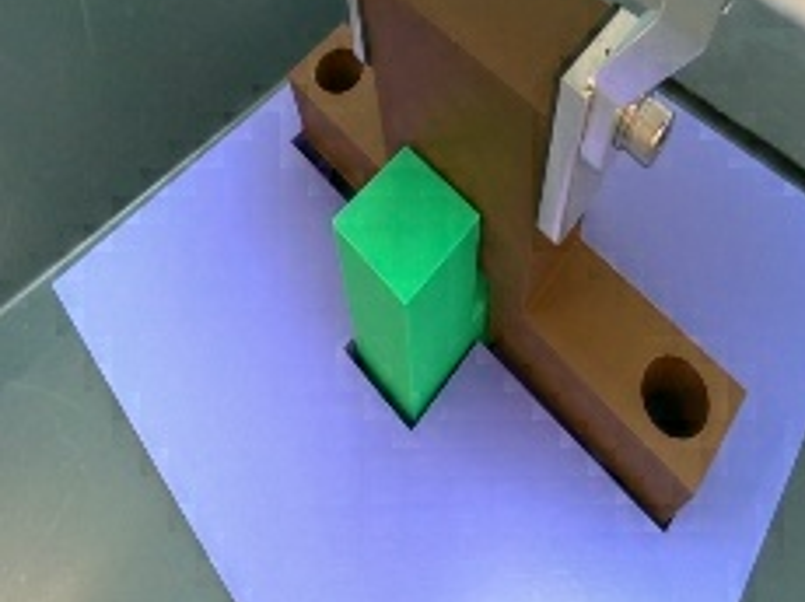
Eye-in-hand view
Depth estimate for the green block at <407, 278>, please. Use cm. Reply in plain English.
The camera sees the green block at <407, 278> at a depth of 14.5 cm.
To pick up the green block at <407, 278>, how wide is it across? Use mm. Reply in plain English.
The width of the green block at <407, 278> is 42 mm.
